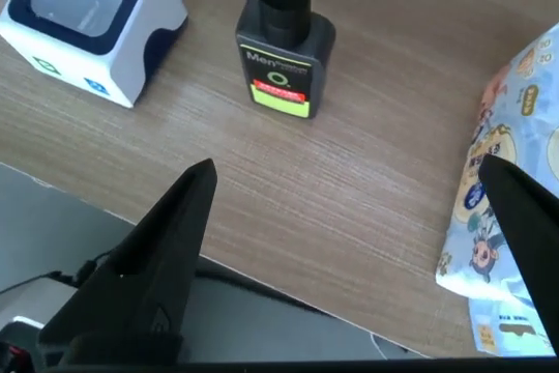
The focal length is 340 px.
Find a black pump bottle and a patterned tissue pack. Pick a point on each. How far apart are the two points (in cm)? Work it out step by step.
Black pump bottle: at (283, 67), depth ≈ 24.4 cm
Patterned tissue pack: at (554, 177), depth ≈ 22.5 cm
Gap across the image ≈ 20.0 cm
Depth gap = 24.4 - 22.5 = 1.9 cm
Distance = √(gap across the image² + depth gap²) = √(20.0² + 1.9²) = 20.1 cm
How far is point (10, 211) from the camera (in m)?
0.876
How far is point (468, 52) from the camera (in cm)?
35.1
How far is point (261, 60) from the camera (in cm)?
24.3
